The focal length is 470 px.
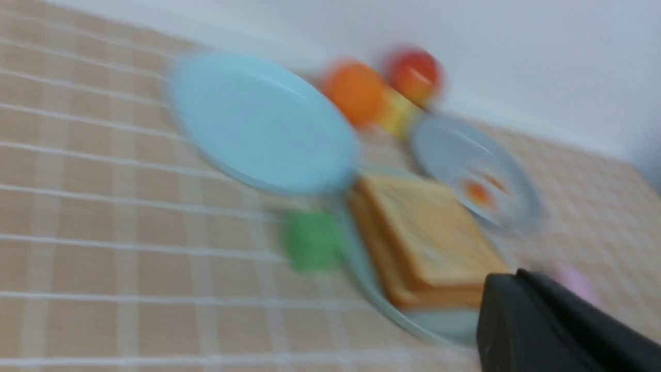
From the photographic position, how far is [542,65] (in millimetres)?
691

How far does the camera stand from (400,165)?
0.566 m

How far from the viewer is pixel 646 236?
764mm

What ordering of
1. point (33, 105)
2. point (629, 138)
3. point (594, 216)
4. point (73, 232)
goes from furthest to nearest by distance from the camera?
point (629, 138) → point (594, 216) → point (33, 105) → point (73, 232)

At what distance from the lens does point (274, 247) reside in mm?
378

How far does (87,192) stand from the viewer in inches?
13.17

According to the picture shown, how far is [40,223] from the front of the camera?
11.89 inches

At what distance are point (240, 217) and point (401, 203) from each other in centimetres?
14.5

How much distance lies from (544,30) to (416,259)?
44.6cm

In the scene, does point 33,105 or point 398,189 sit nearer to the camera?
point 33,105

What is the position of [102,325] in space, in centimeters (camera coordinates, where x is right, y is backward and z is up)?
(-13.6, -27.5, -7.8)

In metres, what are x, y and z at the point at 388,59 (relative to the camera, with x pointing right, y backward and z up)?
(0.073, -0.629, 0.179)

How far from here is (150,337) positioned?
0.927 feet

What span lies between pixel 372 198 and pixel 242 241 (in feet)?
0.405

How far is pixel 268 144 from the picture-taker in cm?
46.2

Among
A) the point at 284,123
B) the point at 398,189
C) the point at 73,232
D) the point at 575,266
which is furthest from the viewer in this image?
the point at 575,266

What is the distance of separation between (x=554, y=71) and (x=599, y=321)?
70.4cm

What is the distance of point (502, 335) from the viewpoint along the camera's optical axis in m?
0.096

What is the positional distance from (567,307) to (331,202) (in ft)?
1.161

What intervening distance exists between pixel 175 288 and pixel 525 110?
634 millimetres

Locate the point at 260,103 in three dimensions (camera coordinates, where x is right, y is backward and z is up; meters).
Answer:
(-0.080, -0.505, 0.096)

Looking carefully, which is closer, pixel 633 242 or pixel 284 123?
pixel 284 123

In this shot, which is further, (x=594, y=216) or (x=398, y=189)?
(x=594, y=216)
